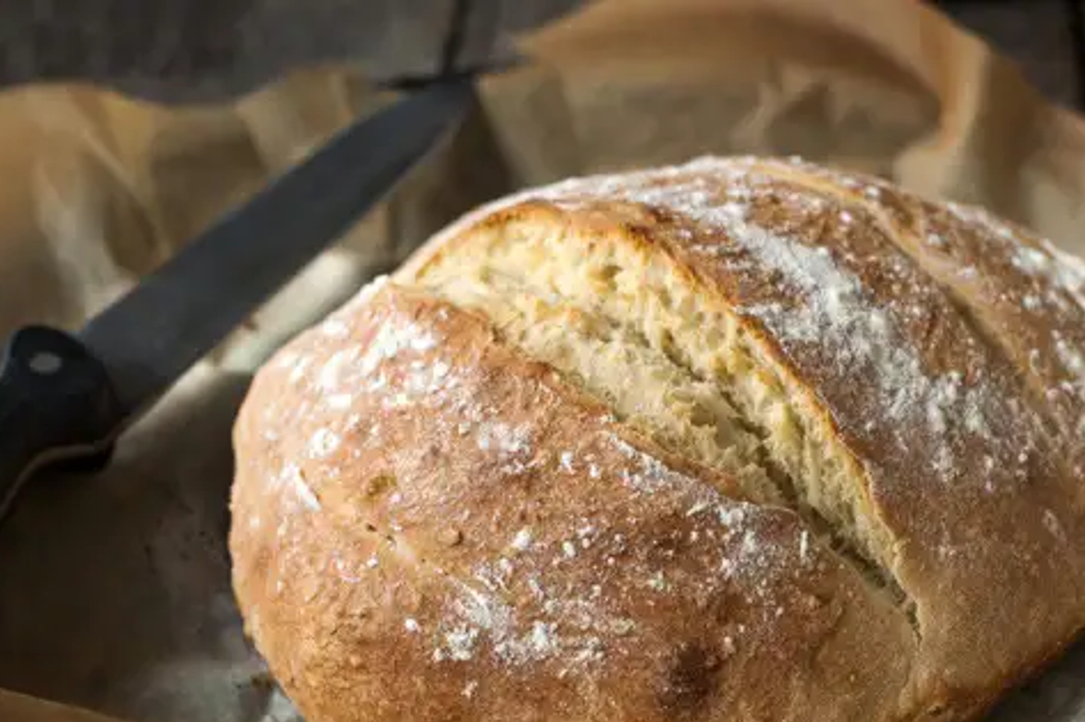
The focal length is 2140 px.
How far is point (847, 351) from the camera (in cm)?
48.7
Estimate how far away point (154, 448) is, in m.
0.580
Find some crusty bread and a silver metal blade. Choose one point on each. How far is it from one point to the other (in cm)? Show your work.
Crusty bread: at (693, 489), depth ≈ 46.9 cm
Silver metal blade: at (262, 246), depth ≈ 60.3 cm
Offset across the image ≈ 13.8 cm
Depth offset = 60.3 − 46.9 = 13.4 cm
Distance = √(offset across the image² + depth offset²) = √(13.8² + 13.4²) = 19.2 cm
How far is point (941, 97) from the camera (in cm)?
67.7
